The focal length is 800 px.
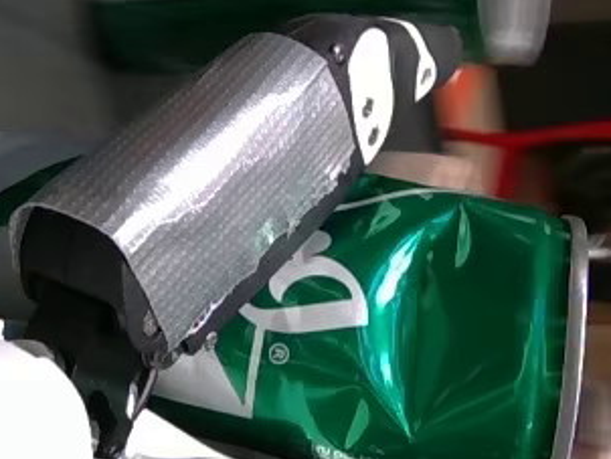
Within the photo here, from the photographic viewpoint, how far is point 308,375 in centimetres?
13.3

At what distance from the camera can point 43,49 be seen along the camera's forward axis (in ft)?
0.788

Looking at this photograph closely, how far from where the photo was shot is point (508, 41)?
0.214 metres

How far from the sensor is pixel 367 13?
0.693 feet

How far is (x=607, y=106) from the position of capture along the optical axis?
3368 mm

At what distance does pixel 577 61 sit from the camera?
10.815 feet

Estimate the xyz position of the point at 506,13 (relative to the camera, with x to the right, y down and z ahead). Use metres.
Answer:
(0.052, -0.057, 0.210)

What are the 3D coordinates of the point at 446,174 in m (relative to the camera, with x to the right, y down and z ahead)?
(0.053, -0.021, 0.303)

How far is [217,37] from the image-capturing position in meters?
0.236

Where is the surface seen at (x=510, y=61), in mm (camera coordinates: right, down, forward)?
(56, -46, 221)

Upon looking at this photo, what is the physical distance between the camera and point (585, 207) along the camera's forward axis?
5.688 feet

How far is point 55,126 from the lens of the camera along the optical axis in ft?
0.807
